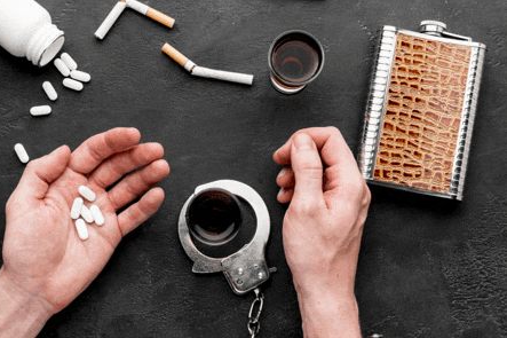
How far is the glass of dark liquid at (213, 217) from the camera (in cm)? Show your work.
Edge pixels: (214, 189), (214, 246)
Real size ≈ 4.8 cm
Size in pixels = 246 − 189 = 57 px
Focal length ≈ 690 px
Depth = focal length × real size / size in pixels = 690 × 4.8 / 57 = 58.1 cm
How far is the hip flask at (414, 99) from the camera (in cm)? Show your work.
Edge pixels: (433, 20), (406, 191)
Real size ≈ 14.1 cm
Size in pixels = √((433 − 406)² + (191 − 20)²) = 173 px
Depth = focal length × real size / size in pixels = 690 × 14.1 / 173 = 56.2 cm
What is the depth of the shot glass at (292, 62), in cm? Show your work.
Edge pixels: (295, 30), (295, 93)
Real size ≈ 5.4 cm
Size in pixels = 93 − 30 = 63 px
Depth = focal length × real size / size in pixels = 690 × 5.4 / 63 = 59.1 cm
